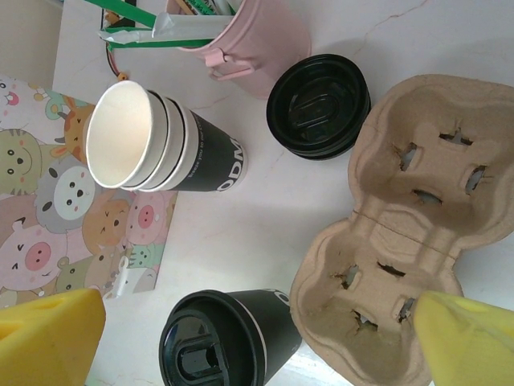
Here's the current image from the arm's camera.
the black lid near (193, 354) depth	21.3 cm.
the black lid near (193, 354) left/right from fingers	4.4 cm to the left.
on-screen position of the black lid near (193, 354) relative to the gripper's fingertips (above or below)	Below.
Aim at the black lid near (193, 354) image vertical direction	Down.
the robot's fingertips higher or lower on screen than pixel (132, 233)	Lower.
